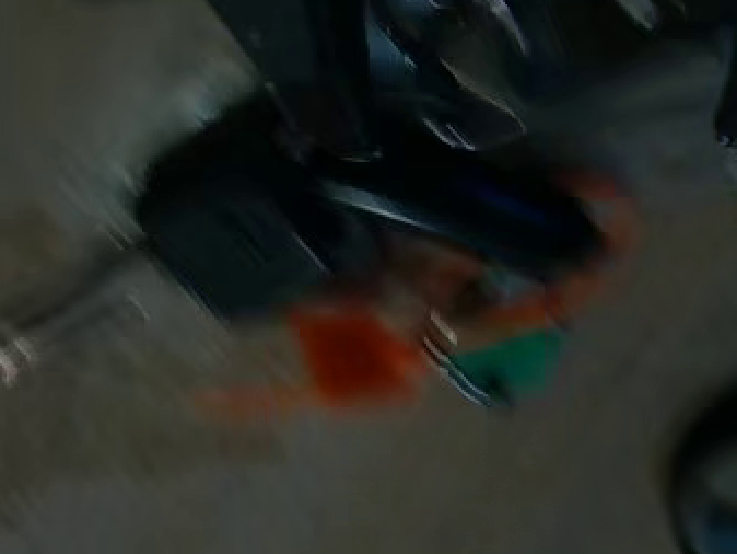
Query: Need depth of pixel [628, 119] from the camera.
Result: Approx. 12.4 centimeters.
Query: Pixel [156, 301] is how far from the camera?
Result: Approx. 14.8 centimeters.
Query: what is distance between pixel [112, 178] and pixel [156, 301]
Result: Approx. 2.3 centimeters.
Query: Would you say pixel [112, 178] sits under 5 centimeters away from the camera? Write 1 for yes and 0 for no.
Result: 0
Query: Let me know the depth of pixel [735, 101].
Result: Approx. 9.8 centimeters.
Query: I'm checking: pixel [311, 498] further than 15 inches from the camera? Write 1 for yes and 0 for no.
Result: 0
